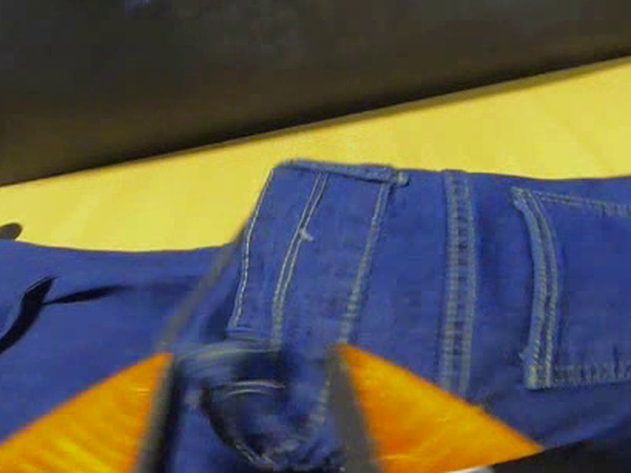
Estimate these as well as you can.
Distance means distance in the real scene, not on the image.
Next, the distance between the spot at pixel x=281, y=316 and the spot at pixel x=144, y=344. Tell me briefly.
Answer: ~9.0 centimeters
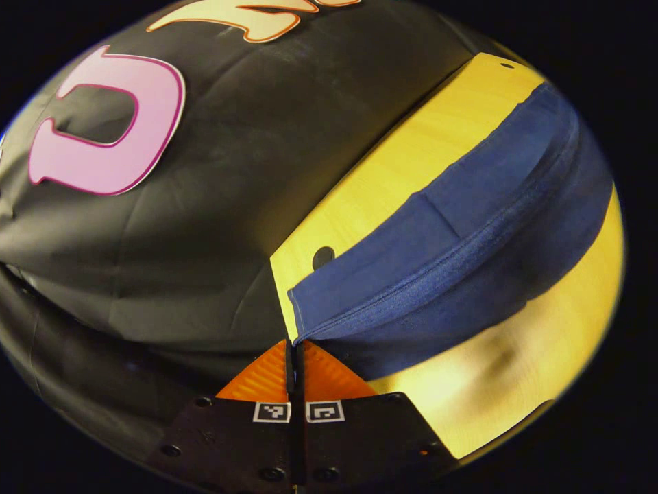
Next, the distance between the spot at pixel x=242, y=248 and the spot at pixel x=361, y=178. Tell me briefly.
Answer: ~32.2 centimeters
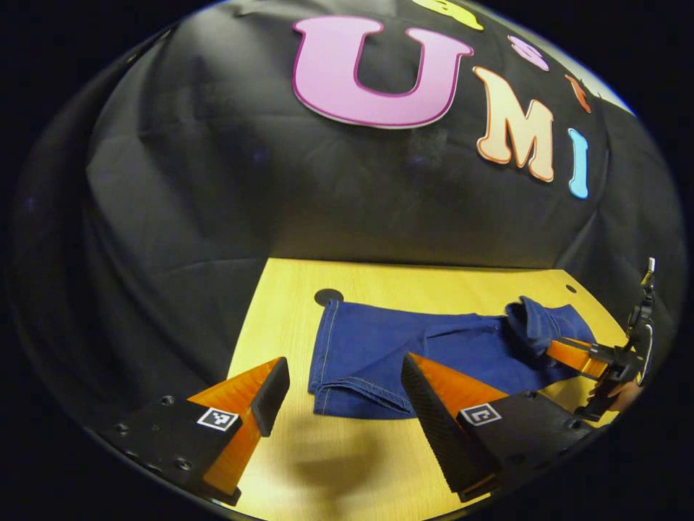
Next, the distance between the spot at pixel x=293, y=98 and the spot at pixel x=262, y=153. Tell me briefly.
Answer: ~12.4 centimeters
